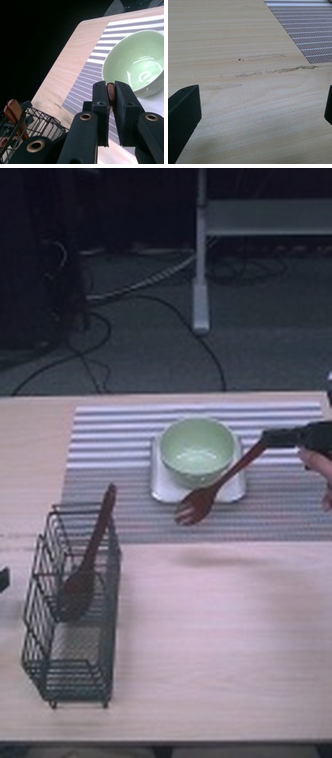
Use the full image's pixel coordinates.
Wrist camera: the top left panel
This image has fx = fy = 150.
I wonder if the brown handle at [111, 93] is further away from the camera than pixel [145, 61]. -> No.
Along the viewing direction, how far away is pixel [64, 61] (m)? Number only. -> 0.568
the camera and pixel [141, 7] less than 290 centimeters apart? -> Yes.
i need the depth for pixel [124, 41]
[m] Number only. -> 0.279
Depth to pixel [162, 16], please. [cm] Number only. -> 32.8
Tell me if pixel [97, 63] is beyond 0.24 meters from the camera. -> Yes.
